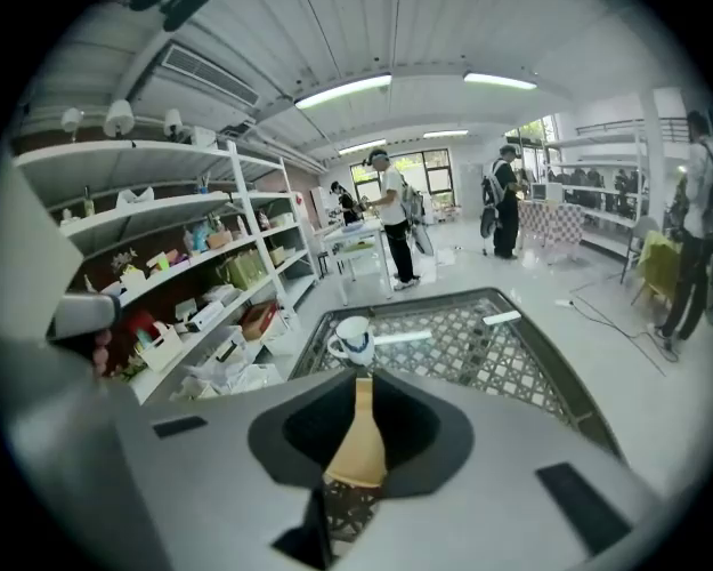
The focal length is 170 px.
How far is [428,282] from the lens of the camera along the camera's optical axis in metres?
2.021

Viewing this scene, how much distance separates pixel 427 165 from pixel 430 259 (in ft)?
13.555

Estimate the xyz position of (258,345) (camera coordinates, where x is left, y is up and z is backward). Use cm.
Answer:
(86.5, -52.8, -136.4)

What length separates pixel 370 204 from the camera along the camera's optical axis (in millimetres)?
1627

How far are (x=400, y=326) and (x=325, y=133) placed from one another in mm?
4684

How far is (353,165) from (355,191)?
2.858 ft

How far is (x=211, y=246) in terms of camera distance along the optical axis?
1033 mm

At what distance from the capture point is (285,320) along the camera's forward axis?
65.68 inches

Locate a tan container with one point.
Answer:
[357,450]

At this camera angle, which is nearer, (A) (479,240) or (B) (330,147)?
(A) (479,240)

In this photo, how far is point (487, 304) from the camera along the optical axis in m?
0.444

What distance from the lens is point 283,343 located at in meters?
1.403

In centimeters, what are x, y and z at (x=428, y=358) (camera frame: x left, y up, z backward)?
(-16.5, -16.8, -36.3)

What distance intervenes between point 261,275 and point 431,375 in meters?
1.692

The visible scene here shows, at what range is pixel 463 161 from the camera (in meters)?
4.237

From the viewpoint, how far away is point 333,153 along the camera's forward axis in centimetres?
443.9

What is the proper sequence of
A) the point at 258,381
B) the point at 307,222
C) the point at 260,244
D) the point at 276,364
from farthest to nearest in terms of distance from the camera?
the point at 307,222 → the point at 260,244 → the point at 276,364 → the point at 258,381

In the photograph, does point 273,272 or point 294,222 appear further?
point 294,222
